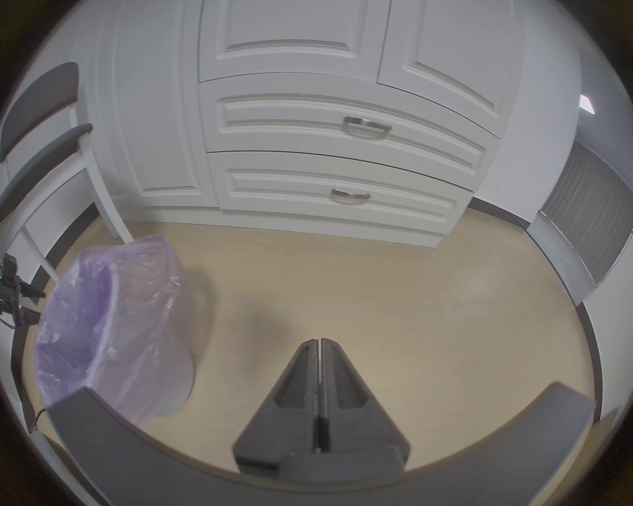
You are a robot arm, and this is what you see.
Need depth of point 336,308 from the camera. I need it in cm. 39.3 cm
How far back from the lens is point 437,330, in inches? 14.3 in
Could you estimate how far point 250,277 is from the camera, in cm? 43.1 cm
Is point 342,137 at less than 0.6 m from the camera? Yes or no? yes
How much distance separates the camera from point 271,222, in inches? 21.3 in
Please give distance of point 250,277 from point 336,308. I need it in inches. 9.3 in
